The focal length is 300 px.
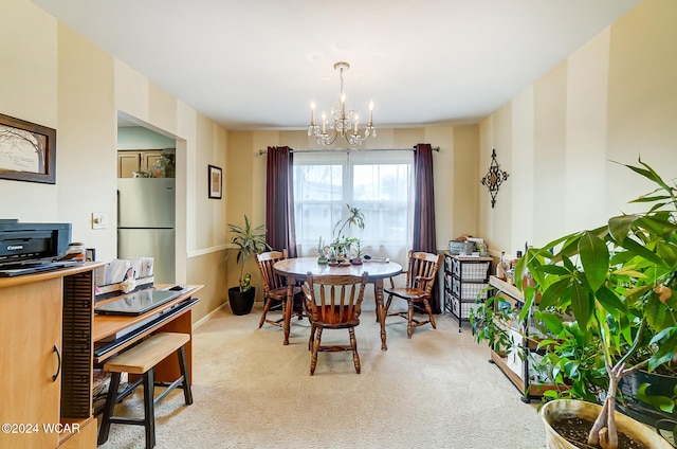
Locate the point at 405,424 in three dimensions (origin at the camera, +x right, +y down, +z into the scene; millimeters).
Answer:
(427, 1267, 1913)

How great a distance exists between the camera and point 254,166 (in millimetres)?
4422

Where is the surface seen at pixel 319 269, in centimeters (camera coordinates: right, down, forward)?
(-20, 48, 324)

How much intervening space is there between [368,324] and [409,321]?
59 centimetres

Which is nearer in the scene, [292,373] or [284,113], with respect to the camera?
[292,373]

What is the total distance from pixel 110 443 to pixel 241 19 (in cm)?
268

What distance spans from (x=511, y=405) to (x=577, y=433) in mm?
1378

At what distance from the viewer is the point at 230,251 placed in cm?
443

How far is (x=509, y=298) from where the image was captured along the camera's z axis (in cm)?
241

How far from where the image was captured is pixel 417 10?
5.95 ft

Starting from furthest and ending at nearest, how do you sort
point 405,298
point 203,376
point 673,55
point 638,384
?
point 405,298
point 203,376
point 673,55
point 638,384

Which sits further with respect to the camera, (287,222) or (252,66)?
(287,222)

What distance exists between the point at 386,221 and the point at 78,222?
130 inches

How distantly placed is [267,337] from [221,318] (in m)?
0.92

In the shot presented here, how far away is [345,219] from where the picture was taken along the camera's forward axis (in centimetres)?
432

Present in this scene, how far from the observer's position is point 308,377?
2.47 m

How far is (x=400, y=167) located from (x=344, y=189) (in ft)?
2.77

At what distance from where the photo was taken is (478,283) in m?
3.59

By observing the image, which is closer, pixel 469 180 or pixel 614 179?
pixel 614 179

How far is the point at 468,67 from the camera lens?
2527mm

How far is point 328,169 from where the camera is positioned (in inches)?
170

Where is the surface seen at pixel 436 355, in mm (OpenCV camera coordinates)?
(932, 1244, 2867)

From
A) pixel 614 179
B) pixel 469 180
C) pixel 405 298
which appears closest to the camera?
pixel 614 179
